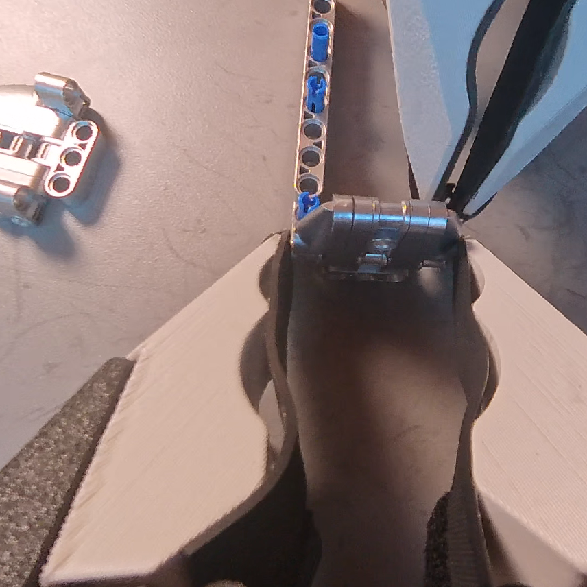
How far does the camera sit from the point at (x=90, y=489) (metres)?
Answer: 0.077 metres
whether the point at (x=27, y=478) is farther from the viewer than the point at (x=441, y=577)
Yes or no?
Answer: no
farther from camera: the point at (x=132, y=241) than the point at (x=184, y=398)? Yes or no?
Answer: yes
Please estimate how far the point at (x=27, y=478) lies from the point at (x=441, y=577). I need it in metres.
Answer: 0.099 metres
